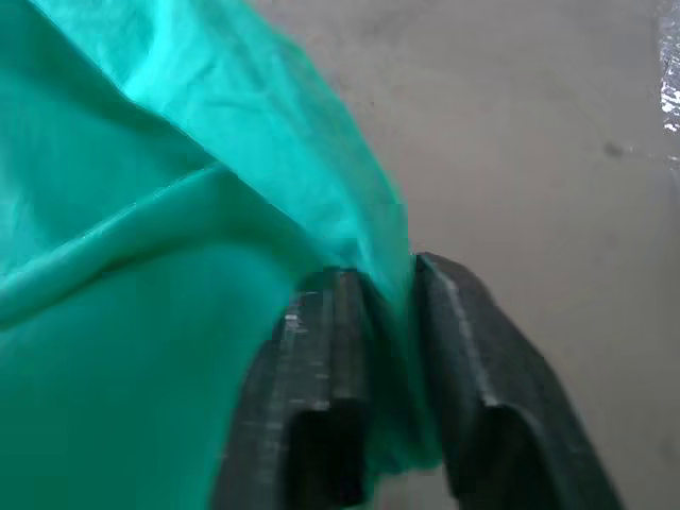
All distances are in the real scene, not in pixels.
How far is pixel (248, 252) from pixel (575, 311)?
10.9 cm

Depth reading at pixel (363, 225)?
8.4 cm

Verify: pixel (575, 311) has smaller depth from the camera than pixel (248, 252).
no

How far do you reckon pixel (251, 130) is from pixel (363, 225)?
3.4 cm

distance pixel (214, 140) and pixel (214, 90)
1.2 cm

